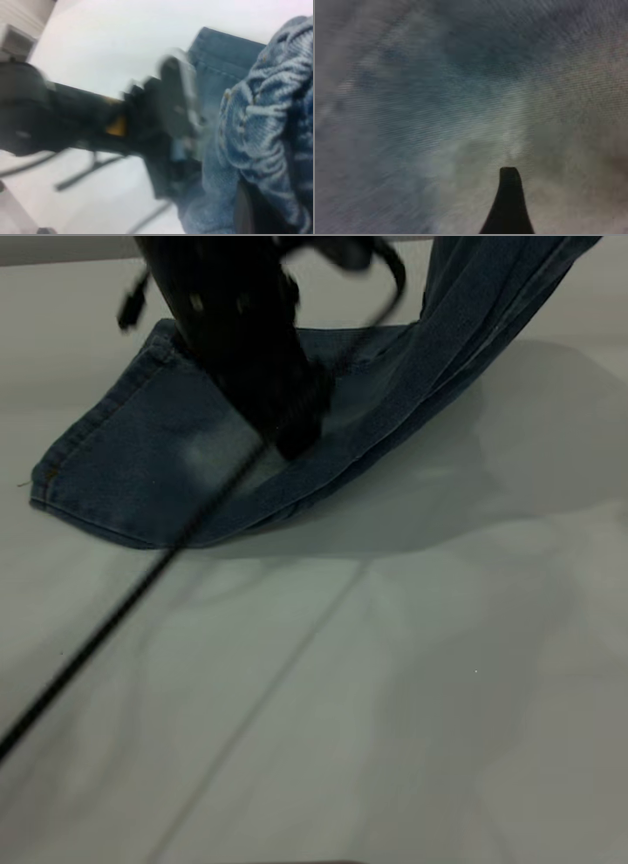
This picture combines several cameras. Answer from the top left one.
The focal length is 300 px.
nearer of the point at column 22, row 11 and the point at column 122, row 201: the point at column 122, row 201
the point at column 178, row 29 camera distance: 21.7 in
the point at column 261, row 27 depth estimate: 17.1 in
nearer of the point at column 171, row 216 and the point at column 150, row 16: the point at column 171, row 216
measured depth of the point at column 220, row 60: 18.1 in
